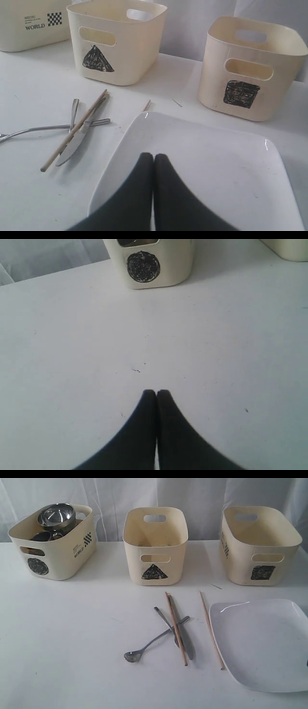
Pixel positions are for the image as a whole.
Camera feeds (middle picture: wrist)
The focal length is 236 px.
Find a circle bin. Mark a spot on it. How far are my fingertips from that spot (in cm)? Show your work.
Where the fingertips would meet: at (156, 406), depth ≈ 12.0 cm
Circle bin: at (151, 264), depth ≈ 45.0 cm
Forward = object depth - fingertip depth = 45.0 - 12.0 = 33.0 cm
Right of the fingertips ≈ -0.4 cm
Down from the fingertips ≈ -18.3 cm
Straight-line distance = sqrt(forward^2 + right^2 + down^2) = sqrt(33.0^2 + (-0.4)^2 + (-18.3)^2) = 37.7 cm
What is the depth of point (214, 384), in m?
0.281
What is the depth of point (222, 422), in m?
0.243
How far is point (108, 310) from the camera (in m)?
0.472
